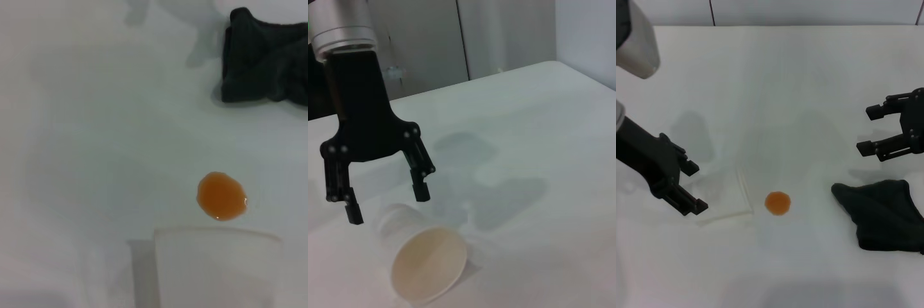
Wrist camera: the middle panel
* **distance from the paper cup located at (425, 260) to the surface at (586, 278):** 15.9 centimeters
* **viewer distance to the surface at (586, 278):** 36.1 centimeters
* **estimated depth of the surface at (313, 252):** 43.8 centimeters
* **camera depth of the paper cup located at (425, 260):** 40.4 centimeters
